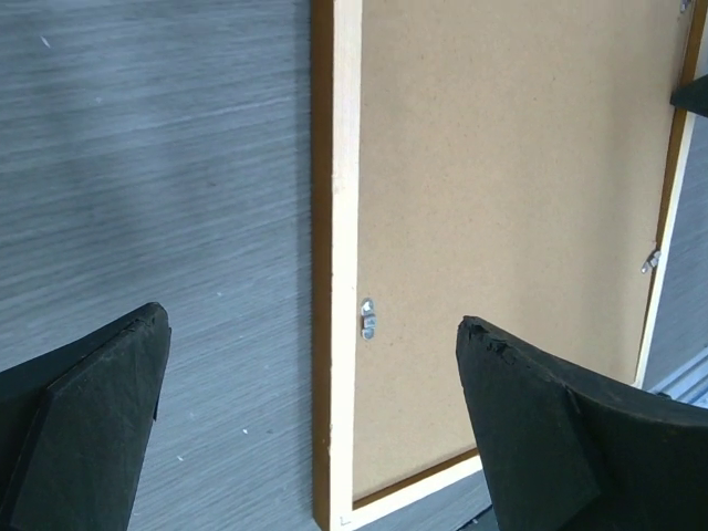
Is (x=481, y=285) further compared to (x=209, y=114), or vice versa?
(x=481, y=285)

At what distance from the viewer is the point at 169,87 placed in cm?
19.0

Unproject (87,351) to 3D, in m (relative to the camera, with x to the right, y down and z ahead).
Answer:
(-0.059, 0.019, 0.102)

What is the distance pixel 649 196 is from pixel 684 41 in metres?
0.119

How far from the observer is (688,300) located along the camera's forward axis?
0.515m

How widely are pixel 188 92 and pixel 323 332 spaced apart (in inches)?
5.24

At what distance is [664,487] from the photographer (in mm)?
64

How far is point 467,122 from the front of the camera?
0.915ft

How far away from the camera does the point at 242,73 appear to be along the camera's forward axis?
20.5 centimetres

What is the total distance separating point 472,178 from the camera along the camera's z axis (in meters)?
0.290

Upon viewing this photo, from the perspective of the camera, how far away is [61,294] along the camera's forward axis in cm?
18.5

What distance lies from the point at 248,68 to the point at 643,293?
0.396 m

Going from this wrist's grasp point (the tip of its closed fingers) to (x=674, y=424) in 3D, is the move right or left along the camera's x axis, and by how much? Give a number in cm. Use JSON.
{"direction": "right", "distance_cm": 5.5}

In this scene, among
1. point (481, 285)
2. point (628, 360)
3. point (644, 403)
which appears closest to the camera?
point (644, 403)

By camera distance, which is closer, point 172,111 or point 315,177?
point 172,111

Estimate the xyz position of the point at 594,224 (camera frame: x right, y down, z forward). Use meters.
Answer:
(0.179, -0.031, 0.368)

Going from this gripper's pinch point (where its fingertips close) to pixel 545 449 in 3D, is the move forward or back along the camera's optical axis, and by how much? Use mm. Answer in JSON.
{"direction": "back", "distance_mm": 55}

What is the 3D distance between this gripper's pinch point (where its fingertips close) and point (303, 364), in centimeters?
11.7

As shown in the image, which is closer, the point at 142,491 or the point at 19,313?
the point at 19,313

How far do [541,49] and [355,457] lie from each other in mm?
273

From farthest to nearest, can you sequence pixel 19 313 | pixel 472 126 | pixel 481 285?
pixel 481 285 > pixel 472 126 > pixel 19 313

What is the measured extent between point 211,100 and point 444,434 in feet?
0.842

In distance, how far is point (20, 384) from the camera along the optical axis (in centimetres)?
8.2

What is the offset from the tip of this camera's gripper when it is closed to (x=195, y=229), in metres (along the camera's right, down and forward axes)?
(-0.058, -0.035, 0.060)

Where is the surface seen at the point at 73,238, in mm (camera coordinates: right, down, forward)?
(-112, -11, 183)

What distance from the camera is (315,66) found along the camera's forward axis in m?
0.221

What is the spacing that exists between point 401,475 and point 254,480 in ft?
0.339
